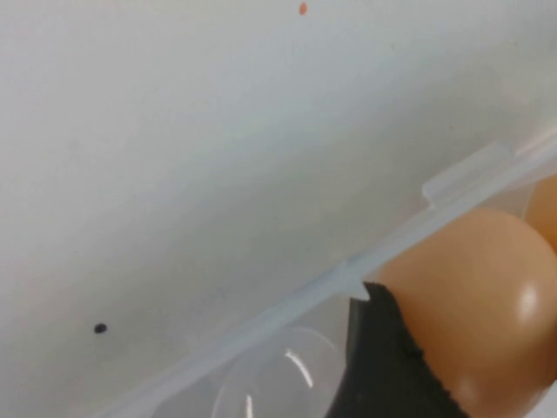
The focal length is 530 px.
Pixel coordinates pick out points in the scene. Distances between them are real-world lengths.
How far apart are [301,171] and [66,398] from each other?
9.2 cm

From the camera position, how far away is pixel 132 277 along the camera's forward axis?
0.498 feet

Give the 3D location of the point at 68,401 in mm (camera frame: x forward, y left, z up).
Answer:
(148, 59, -52)

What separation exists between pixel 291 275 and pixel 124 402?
0.192ft

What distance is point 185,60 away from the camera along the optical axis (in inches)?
6.25

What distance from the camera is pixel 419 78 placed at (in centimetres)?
16.0

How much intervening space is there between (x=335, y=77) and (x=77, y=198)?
0.084 m

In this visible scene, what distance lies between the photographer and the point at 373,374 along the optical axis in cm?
8.0

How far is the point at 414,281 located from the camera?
11.3cm

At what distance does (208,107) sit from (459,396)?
0.337 ft

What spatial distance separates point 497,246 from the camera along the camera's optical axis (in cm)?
11.3

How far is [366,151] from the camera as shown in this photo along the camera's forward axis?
15.7 centimetres

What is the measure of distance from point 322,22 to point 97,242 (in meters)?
0.093

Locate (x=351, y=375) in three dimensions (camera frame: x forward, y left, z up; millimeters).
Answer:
(80, -11, -24)

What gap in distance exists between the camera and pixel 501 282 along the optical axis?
10.9cm

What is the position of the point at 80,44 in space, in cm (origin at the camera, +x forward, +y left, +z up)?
(15.9, 6.0, 5.1)

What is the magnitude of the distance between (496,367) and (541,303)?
0.016 meters

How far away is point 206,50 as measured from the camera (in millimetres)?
159
